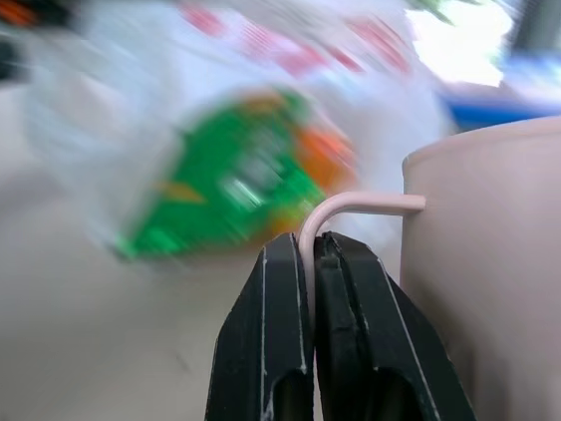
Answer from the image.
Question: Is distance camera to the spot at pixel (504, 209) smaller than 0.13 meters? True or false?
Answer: true

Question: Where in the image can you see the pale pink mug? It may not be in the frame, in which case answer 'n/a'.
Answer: (507, 286)

